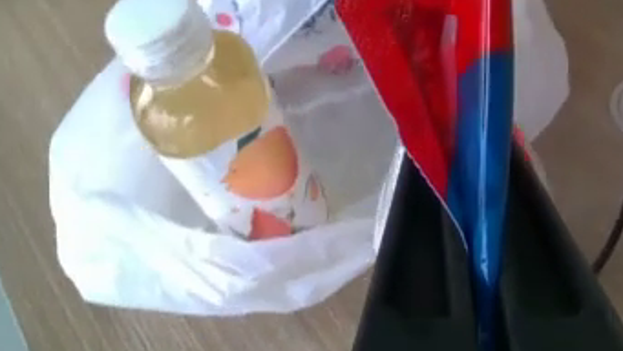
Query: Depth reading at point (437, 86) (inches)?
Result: Looking through the camera, point (437, 86) is about 3.6in away.
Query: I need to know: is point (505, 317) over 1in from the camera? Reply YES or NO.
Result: YES
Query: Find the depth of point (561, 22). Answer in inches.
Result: The range from the camera to point (561, 22) is 16.6in.
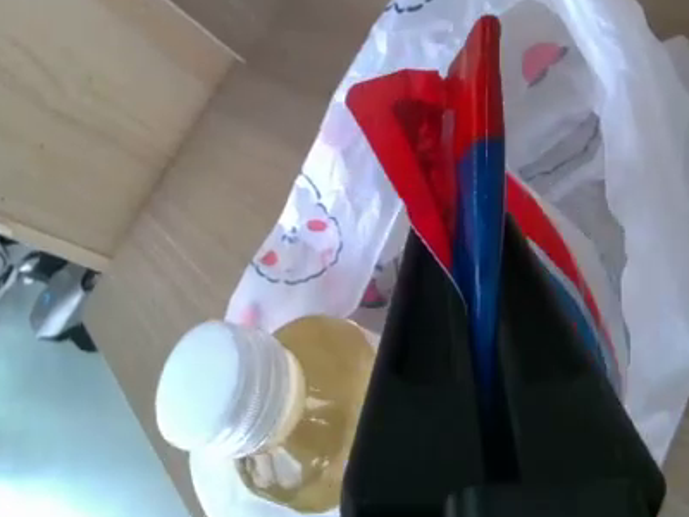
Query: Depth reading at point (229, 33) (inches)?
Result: Looking through the camera, point (229, 33) is about 23.2in away.
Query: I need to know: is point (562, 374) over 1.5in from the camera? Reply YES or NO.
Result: YES
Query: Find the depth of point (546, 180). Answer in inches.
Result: The range from the camera to point (546, 180) is 12.4in.
